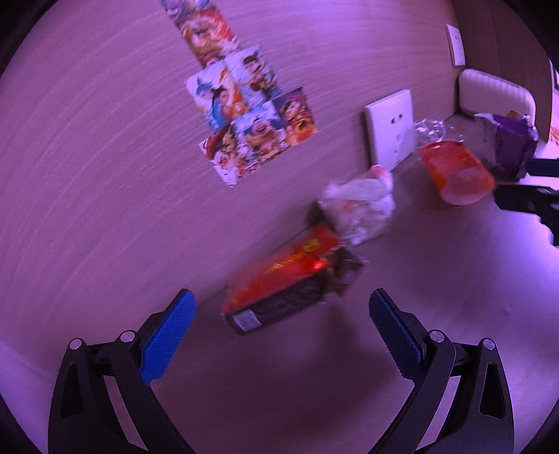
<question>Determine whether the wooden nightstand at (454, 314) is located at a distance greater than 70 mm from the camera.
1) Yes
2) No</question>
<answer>1</answer>
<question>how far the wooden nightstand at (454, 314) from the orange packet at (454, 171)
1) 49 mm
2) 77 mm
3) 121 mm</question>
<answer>3</answer>
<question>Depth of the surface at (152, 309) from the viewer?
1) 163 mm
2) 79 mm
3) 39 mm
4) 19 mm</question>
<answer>1</answer>
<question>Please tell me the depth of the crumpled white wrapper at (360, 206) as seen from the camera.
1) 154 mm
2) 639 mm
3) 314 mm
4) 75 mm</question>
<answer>1</answer>
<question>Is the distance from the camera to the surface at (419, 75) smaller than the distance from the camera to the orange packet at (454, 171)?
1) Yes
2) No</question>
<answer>2</answer>
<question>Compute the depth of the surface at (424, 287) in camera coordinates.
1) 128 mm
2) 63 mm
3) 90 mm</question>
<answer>1</answer>
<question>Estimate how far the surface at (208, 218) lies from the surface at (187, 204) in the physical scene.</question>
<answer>20 mm</answer>
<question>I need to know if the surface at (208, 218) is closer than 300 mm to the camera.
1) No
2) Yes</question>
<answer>2</answer>
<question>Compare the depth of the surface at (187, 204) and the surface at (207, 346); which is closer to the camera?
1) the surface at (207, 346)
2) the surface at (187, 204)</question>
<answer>2</answer>
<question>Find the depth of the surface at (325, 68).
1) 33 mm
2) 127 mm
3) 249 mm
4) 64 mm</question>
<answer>2</answer>
